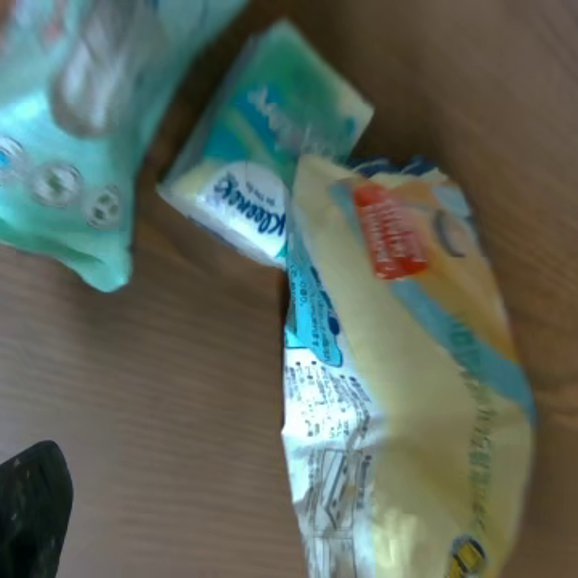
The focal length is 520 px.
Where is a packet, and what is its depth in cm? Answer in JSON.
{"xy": [286, 111], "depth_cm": 17.9}
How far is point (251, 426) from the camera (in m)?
0.219
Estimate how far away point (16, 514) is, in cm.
7.7
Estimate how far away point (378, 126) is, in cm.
23.7
